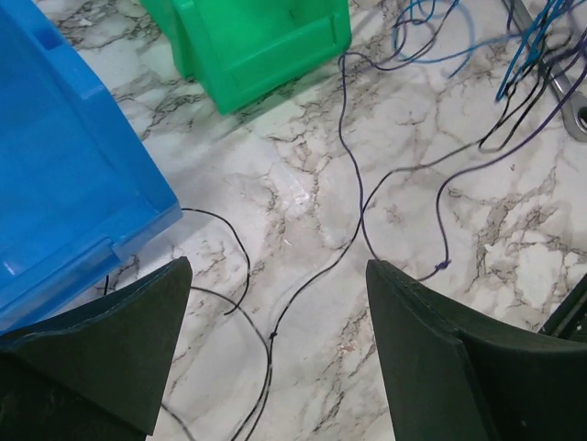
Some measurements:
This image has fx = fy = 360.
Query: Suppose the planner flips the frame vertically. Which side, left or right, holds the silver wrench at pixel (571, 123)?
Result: Right
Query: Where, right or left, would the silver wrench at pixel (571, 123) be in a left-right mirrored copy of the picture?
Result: Left
